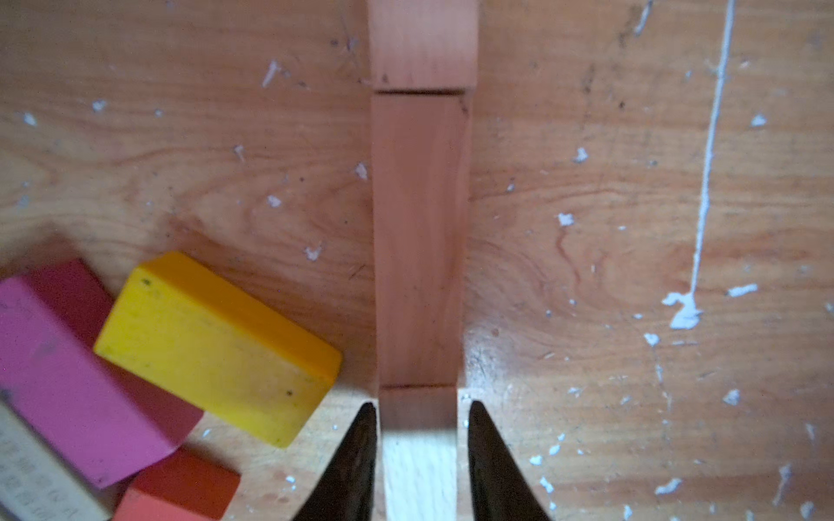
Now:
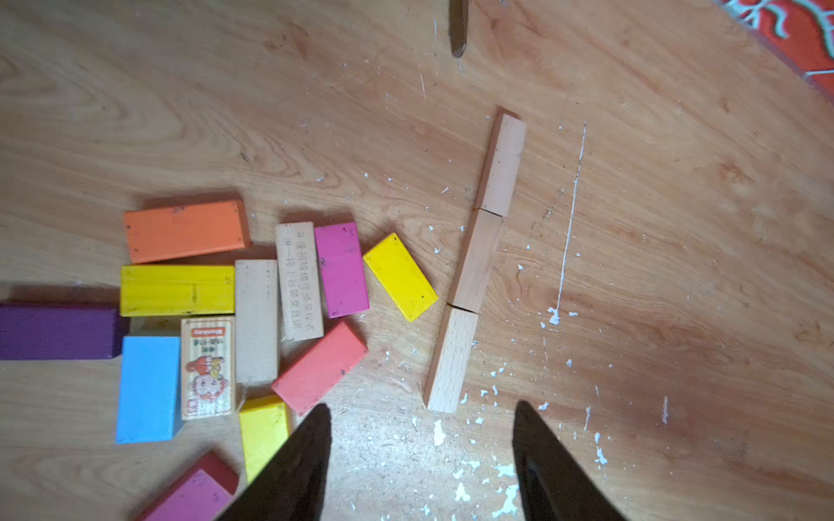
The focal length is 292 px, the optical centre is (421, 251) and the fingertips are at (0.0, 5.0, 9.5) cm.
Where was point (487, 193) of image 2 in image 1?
[377, 35]
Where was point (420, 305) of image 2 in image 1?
[291, 413]
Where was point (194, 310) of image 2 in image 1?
out of view
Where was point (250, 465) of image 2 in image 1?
out of view
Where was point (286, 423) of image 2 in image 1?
out of view
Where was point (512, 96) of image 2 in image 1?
out of view
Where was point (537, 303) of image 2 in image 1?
[630, 294]
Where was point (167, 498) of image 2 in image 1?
out of view
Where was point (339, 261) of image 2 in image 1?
[40, 377]
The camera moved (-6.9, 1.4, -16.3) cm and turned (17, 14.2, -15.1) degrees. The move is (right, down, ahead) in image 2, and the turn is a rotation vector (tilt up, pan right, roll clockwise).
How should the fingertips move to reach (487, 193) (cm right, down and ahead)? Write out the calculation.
In image 1: (377, 35)
Lens distortion: small
Without the rotation = (377, 35) rotated by (-17, -14.2, 15.1) degrees = (355, 129)
Disparity in x = 355 - 487 = -132 px
Pixels from centre = 355 - 421 = -66 px
Depth = (focal length * move right - pixels from centre * move ahead) / disparity = (292 * (-6.9) - (-66) * (-16.3)) / (-132) = (-2014.8 - 1075.8) / (-132) = -3090.6 / (-132) = 23.4 cm
Right of the camera ≈ 5.2 cm
Down from the camera ≈ -4.3 cm
From the fingertips = (right, down, depth) - fingertips = (5.2, -4.3, 23.4) - (0.0, 5.0, 9.5) = (5.2, -9.3, 13.9) cm
Between the fingers? no
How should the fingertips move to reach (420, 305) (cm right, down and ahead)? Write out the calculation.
In image 1: (291, 413)
Lens distortion: small
Without the rotation = (291, 413) rotated by (-17, -14.2, 15.1) degrees = (61, 532)
Disparity in x = 61 - 420 = -359 px
Pixels from centre = 61 - 421 = -360 px
Depth = (focal length * move right - pixels from centre * move ahead) / disparity = (292 * (-6.9) - (-360) * (-16.3)) / (-359) = (-2014.8 - 5868) / (-359) = -7882.8 / (-359) = 22.0 cm
Right of the camera ≈ -0.1 cm
Down from the camera ≈ 3.8 cm
From the fingertips = (right, down, depth) - fingertips = (-0.1, 3.8, 22.0) - (0.0, 5.0, 9.5) = (-0.1, -1.2, 12.5) cm
Between the fingers? no
